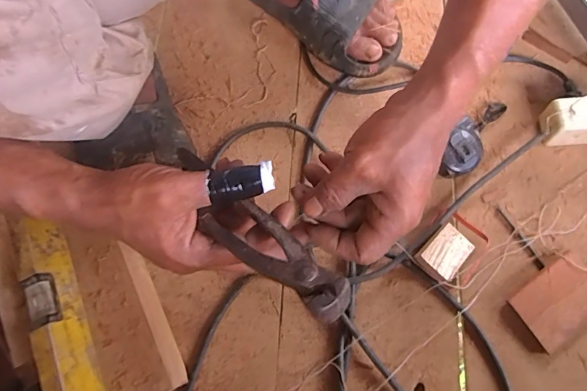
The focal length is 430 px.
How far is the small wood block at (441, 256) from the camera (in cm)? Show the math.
Edge pixels: (464, 234), (428, 273)
Physical size ≈ 5.8 cm
Apparent size = √((464 - 428)² + (273 - 234)²) = 53 px
Distance from the camera = focal length · physical size / apparent size = 430 · 5.8 / 53 = 47.1 cm
